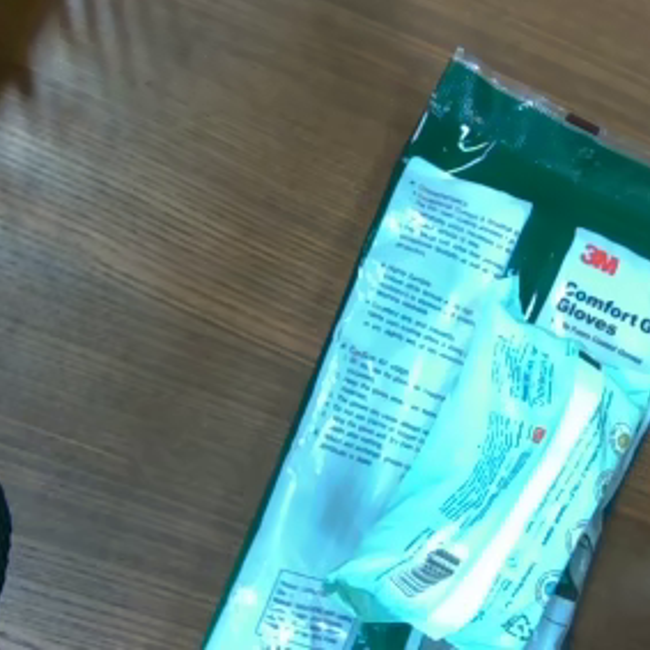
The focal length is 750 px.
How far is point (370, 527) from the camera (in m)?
0.27
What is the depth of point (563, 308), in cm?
29.0
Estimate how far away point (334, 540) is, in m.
0.26
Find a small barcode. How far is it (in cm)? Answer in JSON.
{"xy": [435, 570], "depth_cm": 23.9}
